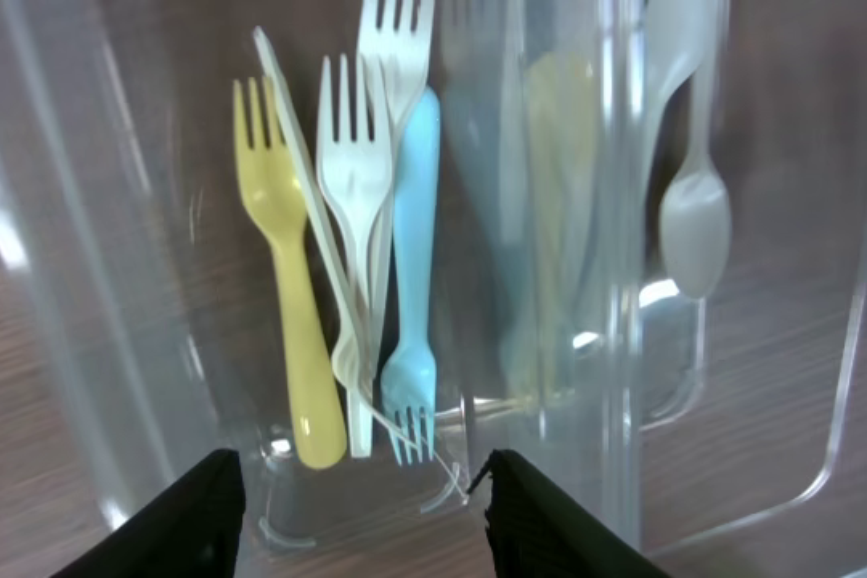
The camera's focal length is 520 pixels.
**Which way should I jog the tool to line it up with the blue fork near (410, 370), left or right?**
Right.

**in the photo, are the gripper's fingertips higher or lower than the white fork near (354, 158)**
Lower.

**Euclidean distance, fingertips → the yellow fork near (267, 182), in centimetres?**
Roughly 12.6 centimetres.

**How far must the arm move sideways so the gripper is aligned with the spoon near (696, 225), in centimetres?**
Right by 15.0 centimetres.

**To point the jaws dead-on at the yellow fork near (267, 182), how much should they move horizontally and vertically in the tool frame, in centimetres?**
Left by 3.7 centimetres, then up by 2.4 centimetres.

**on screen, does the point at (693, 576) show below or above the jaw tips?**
Below.

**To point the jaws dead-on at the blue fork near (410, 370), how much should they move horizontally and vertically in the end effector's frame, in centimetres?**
Right by 1.8 centimetres, then down by 6.0 centimetres.

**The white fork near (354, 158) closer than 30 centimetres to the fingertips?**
Yes.

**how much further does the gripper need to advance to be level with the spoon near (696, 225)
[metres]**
Roughly 0.156 metres.

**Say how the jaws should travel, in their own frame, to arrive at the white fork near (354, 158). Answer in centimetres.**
Left by 0.6 centimetres, then up by 3.1 centimetres, then forward by 12.6 centimetres.

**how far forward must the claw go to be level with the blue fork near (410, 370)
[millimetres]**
Roughly 120 millimetres.

